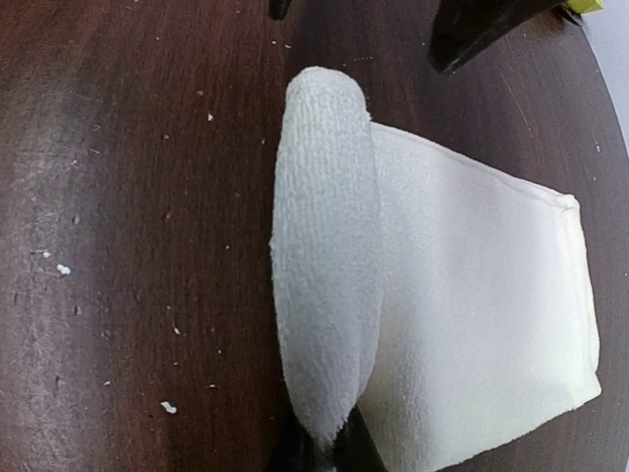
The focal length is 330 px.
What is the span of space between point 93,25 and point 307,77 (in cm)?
8.6

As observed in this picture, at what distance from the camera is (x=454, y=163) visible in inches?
5.54

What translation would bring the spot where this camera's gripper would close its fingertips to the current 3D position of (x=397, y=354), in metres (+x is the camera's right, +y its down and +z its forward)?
(0.026, -0.012, 0.018)

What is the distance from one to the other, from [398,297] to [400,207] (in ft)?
0.109

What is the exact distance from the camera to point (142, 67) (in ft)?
0.303

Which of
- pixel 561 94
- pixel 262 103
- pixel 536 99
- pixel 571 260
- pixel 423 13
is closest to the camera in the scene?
pixel 262 103

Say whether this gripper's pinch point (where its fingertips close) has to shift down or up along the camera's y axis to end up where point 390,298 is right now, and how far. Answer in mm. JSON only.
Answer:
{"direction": "up", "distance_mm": 32}

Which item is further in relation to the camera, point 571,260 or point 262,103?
point 571,260

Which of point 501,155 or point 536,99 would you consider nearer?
point 501,155

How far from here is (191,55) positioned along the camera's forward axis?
0.100 meters

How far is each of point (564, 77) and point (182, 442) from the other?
39.5cm

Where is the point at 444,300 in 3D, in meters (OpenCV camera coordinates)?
(0.050, 0.026, 0.125)

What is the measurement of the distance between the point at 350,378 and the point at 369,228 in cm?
3.9

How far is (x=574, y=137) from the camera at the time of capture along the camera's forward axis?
0.222 meters

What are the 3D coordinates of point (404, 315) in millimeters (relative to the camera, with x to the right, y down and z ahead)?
(30, 29, 115)

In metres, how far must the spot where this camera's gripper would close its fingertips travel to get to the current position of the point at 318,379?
0.029

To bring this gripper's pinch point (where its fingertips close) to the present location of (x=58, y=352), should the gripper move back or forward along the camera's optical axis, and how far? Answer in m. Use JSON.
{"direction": "back", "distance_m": 0.021}

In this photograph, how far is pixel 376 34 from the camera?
0.137 metres

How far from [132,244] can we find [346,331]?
64 mm

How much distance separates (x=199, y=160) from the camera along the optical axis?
0.318ft

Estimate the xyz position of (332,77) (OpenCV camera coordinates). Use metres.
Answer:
(0.004, -0.043, 0.084)

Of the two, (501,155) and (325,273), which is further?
(501,155)

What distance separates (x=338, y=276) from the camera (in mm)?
78

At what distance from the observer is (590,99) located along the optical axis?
0.898 feet

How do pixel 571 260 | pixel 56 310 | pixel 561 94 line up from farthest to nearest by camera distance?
pixel 561 94, pixel 571 260, pixel 56 310

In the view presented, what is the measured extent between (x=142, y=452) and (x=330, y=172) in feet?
0.323

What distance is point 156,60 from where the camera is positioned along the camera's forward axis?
0.095 meters
